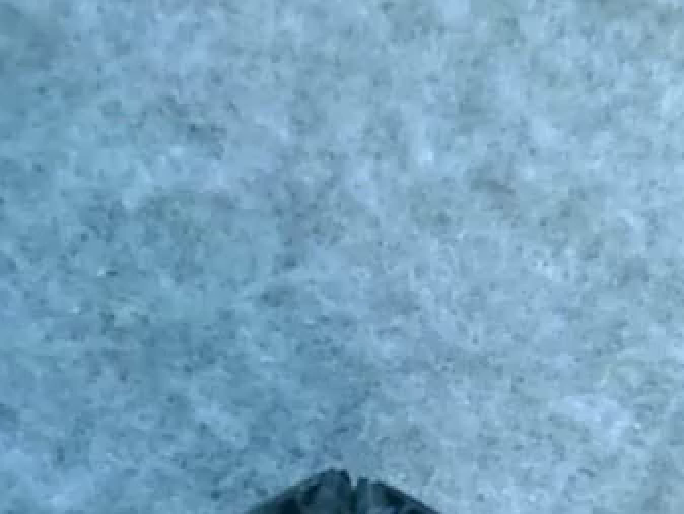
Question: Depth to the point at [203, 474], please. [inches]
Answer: The estimated depth of the point at [203, 474] from the camera is 5.1 inches.

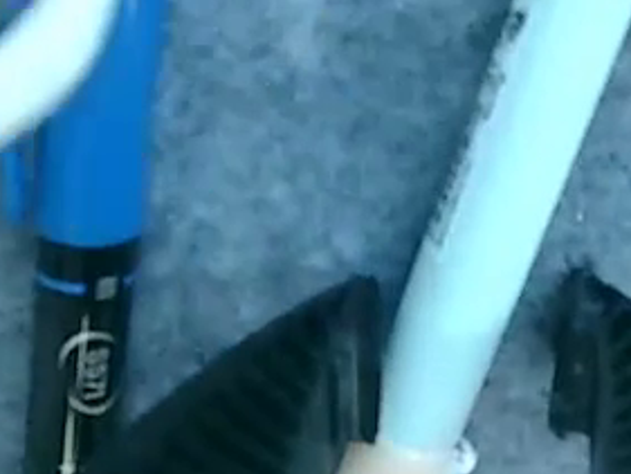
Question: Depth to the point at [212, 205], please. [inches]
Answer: The estimated depth of the point at [212, 205] from the camera is 4.8 inches.

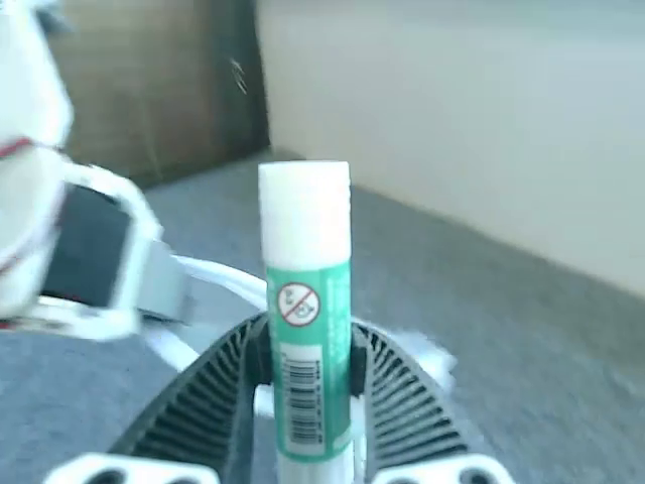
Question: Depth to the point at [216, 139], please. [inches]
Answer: The estimated depth of the point at [216, 139] from the camera is 28.6 inches.

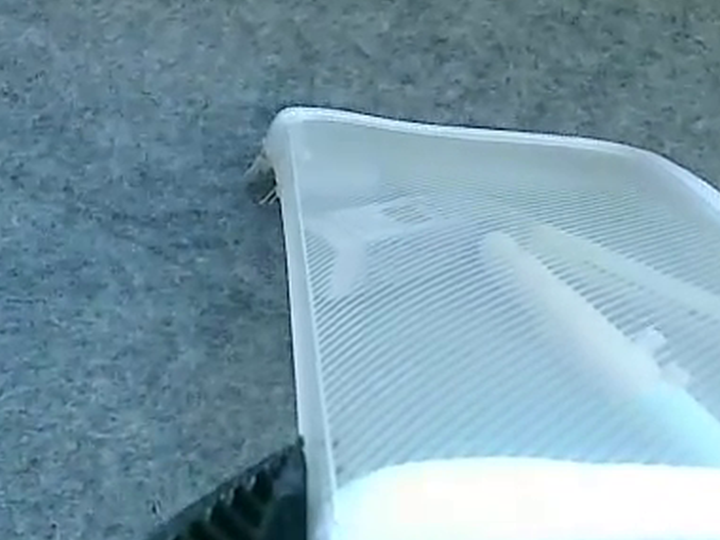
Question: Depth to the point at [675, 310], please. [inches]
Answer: The estimated depth of the point at [675, 310] from the camera is 9.7 inches.

